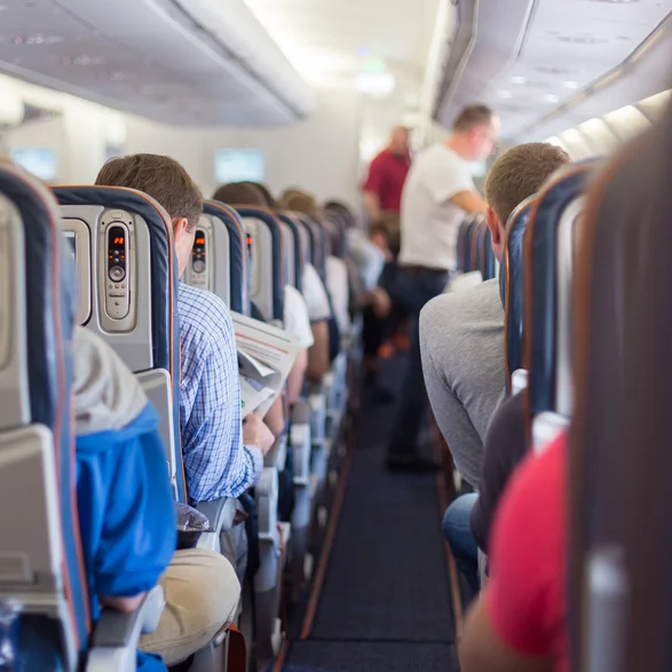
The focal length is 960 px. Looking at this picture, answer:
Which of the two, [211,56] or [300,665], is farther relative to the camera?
[211,56]

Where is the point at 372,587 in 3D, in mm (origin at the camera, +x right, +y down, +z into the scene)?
(152, 1045, 3996)

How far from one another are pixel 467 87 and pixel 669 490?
635 centimetres

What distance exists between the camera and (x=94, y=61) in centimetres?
637

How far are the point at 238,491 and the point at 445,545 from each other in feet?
7.17

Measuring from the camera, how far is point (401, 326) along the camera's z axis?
1043 centimetres

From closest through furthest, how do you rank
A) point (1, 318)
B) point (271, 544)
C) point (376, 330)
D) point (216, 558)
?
point (1, 318) < point (216, 558) < point (271, 544) < point (376, 330)

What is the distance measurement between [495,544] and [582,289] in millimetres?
415

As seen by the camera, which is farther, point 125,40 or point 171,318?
point 125,40

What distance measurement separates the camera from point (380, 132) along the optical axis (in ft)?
62.4

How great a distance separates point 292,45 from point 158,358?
34.7 ft

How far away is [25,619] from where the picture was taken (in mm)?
1500

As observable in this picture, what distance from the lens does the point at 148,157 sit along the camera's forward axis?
2.45 m

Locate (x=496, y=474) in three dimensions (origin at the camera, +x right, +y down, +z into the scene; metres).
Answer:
(0.28, 0.24, 1.68)

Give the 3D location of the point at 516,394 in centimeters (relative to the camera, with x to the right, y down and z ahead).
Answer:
(32, 10, 172)

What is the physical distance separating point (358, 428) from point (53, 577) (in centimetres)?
537

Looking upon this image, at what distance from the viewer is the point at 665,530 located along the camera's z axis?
1.08 meters

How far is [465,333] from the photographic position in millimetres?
2475

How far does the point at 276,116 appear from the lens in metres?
11.4

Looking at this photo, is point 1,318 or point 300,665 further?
point 300,665

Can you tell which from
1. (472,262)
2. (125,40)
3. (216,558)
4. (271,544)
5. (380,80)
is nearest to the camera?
(216,558)

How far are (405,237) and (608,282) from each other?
15.8 feet

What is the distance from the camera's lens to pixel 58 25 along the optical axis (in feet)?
16.2
